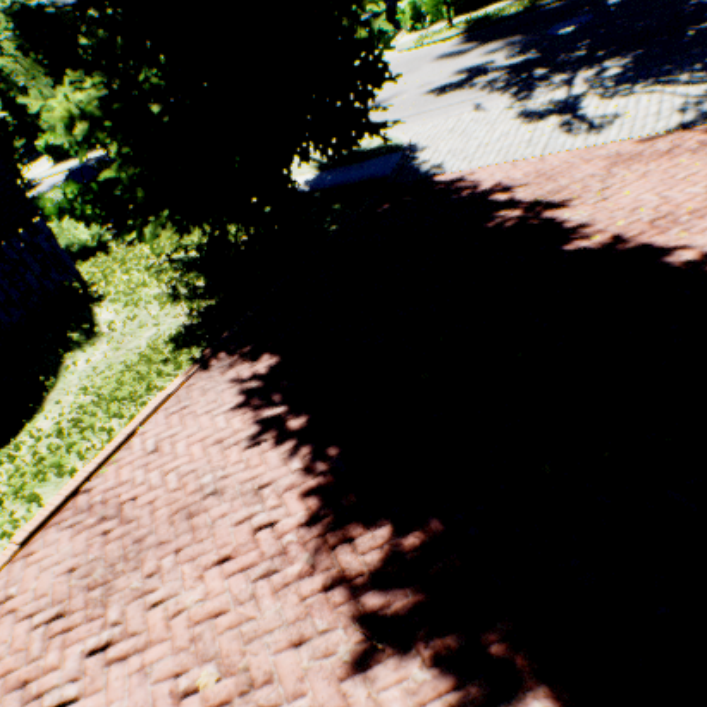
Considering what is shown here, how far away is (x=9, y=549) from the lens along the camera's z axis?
5116 millimetres

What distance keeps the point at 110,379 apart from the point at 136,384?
0.60 meters

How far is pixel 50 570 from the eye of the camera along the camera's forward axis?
474cm

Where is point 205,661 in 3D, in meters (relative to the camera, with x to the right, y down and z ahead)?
(-1.02, 2.10, 3.50)

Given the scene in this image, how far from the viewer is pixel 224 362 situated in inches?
287

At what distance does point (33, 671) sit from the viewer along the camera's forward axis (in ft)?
12.5

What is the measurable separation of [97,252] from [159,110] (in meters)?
4.75

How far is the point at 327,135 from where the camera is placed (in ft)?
31.2

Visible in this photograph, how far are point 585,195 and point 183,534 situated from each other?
728 cm

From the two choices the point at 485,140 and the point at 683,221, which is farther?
the point at 485,140

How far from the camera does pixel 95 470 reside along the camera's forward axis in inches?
231

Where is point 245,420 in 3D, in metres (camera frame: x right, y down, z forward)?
(-1.21, 0.75, 5.90)

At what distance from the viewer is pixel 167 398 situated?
6836 millimetres

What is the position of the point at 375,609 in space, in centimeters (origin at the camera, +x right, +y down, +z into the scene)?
(13, 169, 350)

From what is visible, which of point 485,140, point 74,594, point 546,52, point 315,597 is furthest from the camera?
point 546,52

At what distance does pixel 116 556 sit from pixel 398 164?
10766 millimetres

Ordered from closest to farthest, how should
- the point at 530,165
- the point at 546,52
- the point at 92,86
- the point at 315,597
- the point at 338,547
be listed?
the point at 315,597 < the point at 338,547 < the point at 92,86 < the point at 530,165 < the point at 546,52

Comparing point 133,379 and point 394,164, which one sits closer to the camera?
point 133,379

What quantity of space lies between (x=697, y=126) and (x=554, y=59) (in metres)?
6.65

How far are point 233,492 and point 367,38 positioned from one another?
8.35 meters

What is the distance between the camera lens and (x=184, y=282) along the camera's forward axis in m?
10.1

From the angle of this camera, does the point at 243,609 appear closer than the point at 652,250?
Yes

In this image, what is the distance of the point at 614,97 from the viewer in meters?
11.5
